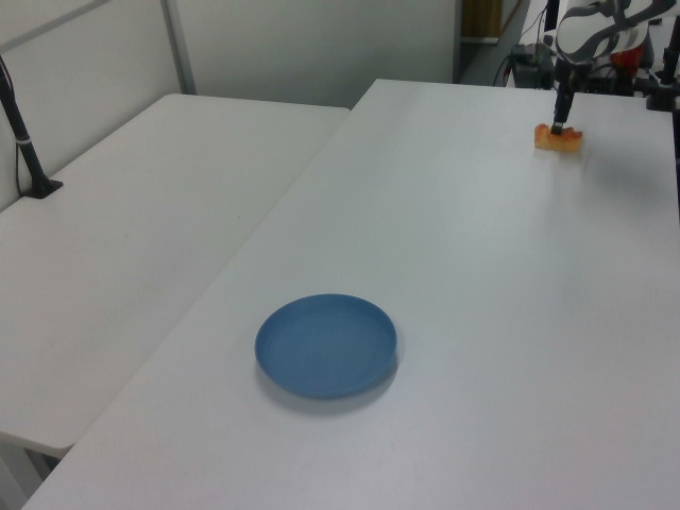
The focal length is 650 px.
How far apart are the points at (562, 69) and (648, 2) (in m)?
0.319
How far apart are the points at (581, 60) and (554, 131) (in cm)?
25.0
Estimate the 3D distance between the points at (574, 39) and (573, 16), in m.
0.044
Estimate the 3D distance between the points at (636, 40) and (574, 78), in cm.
16.4
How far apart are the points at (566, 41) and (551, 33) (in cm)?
19.9
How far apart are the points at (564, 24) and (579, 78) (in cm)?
19.6
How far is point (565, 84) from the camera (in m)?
1.414
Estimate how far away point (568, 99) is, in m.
1.404
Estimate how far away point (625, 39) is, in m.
1.237
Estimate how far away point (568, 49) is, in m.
1.238
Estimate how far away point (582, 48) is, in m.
1.218
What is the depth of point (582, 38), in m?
1.207
